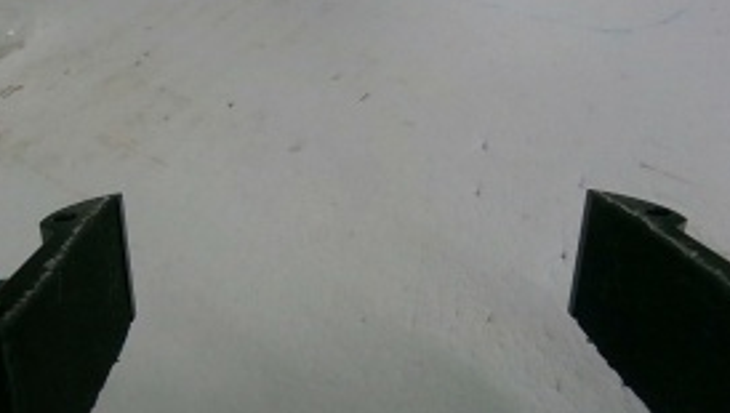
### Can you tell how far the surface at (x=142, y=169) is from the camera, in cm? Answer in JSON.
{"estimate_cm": 16.7}

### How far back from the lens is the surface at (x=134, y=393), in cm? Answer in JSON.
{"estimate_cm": 12.1}

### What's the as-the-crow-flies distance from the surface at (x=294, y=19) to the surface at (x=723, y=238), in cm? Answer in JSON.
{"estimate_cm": 15.8}

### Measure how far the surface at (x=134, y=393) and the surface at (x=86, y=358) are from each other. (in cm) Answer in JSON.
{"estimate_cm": 5.0}

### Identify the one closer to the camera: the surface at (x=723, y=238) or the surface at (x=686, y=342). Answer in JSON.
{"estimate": "surface at (x=686, y=342)"}

